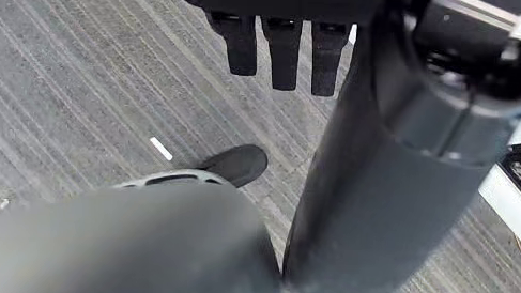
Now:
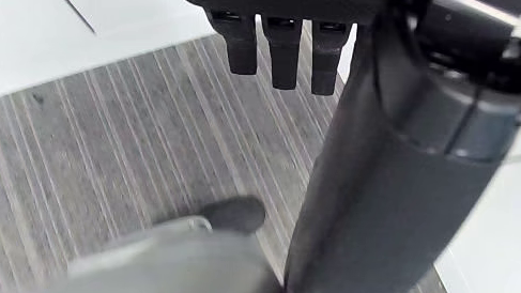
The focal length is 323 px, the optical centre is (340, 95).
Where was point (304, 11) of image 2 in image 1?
on the gripper
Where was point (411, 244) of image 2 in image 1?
on the gripper
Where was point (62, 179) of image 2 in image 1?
out of view
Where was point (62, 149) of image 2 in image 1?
out of view
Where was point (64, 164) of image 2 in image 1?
out of view
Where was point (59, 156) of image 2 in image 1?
out of view
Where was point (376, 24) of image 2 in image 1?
on the gripper
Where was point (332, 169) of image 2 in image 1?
on the gripper
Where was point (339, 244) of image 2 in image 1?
on the gripper
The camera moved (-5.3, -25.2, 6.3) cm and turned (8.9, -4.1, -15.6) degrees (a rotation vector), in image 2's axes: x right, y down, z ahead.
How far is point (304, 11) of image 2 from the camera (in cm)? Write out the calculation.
In image 1: it moves with the camera, so can't triangulate
Depth: about 7.4 cm
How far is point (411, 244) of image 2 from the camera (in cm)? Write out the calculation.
In image 1: it moves with the camera, so can't triangulate
Depth: about 6.6 cm
